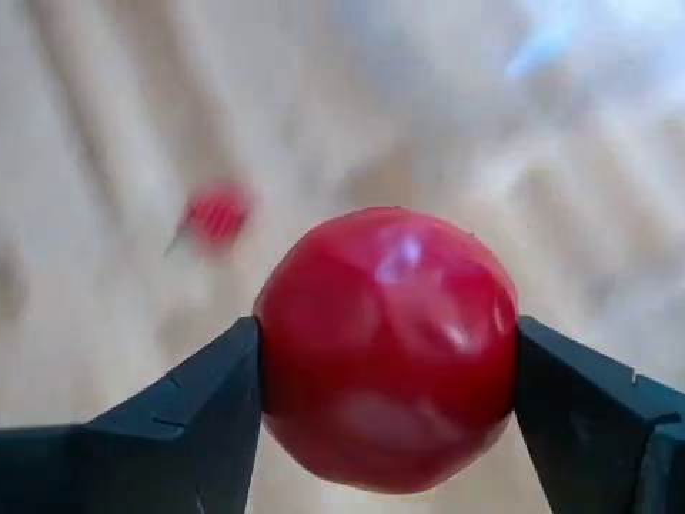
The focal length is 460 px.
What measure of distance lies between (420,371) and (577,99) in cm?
25.8

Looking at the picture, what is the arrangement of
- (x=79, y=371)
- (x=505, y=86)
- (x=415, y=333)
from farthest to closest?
1. (x=505, y=86)
2. (x=79, y=371)
3. (x=415, y=333)

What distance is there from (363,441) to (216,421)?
0.032 m

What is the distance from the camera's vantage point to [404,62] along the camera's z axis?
0.936 feet

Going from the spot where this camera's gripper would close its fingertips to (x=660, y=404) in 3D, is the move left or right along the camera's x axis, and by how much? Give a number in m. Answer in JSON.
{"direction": "right", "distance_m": 0.032}

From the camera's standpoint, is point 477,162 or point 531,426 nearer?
point 531,426

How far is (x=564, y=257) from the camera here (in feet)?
0.856

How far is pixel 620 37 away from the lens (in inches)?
11.13

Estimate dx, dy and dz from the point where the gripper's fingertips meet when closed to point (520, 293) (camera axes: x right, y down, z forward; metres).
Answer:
(0.087, 0.002, 0.150)

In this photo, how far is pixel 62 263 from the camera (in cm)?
27.1

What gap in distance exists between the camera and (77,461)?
0.129ft

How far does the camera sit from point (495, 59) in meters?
0.283

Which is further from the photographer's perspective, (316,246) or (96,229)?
(96,229)

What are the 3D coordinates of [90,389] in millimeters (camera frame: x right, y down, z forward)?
(-139, 73, 257)

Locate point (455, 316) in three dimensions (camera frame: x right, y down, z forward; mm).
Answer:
(22, 11, 88)

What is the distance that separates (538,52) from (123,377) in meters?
0.311

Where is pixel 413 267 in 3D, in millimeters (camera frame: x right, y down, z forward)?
(14, 2, 91)

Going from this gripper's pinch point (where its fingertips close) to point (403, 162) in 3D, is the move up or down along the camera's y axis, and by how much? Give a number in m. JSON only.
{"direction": "up", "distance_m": 0.075}

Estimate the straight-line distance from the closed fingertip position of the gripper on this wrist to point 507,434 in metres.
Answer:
0.176

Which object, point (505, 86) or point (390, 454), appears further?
point (505, 86)

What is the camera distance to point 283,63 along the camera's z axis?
289mm

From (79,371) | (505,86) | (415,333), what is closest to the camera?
(415,333)

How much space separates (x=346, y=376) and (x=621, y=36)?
306 millimetres

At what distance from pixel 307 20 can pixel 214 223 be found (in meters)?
0.142

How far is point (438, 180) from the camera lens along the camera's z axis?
271 mm

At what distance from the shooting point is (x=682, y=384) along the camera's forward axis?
246 mm

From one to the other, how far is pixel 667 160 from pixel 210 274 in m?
0.275
